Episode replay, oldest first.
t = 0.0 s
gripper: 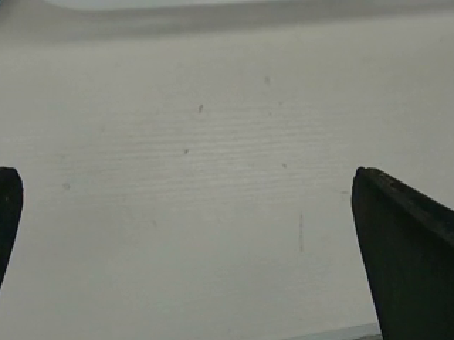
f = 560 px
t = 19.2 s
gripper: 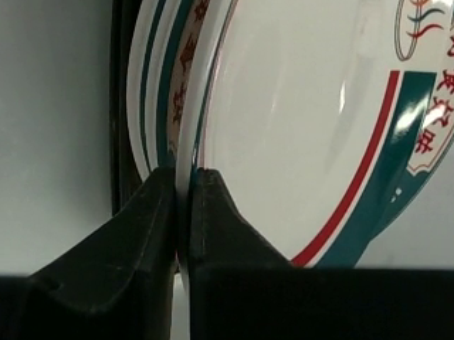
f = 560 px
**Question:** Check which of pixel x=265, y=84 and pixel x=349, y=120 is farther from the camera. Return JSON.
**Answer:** {"value": "pixel x=349, y=120"}

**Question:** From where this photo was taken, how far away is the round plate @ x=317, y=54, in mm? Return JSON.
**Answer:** {"value_mm": 220}

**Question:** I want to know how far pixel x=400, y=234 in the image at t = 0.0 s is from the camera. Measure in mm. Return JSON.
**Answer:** {"value_mm": 118}

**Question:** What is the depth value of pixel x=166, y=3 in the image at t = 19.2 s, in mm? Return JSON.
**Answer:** {"value_mm": 164}

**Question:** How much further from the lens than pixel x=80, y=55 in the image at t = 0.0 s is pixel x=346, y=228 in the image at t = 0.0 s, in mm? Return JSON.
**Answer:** {"value_mm": 85}

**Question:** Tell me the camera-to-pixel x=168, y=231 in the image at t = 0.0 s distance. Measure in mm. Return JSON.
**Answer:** {"value_mm": 405}

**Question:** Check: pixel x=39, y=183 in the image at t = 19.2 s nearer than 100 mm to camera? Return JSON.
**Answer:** {"value": false}

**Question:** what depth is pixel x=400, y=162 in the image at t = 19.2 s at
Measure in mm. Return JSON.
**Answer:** {"value_mm": 280}

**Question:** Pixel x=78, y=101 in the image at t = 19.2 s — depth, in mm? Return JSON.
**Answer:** {"value_mm": 215}

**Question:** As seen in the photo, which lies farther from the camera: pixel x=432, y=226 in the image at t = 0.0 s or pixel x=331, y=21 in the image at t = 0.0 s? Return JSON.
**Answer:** {"value": "pixel x=331, y=21 in the image at t = 0.0 s"}

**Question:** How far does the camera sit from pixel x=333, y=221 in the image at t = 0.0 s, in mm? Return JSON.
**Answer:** {"value_mm": 438}

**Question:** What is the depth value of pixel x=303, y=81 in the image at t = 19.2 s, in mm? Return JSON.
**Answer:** {"value_mm": 221}

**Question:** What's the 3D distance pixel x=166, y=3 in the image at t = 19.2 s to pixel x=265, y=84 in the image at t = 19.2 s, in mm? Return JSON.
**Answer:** {"value_mm": 56}

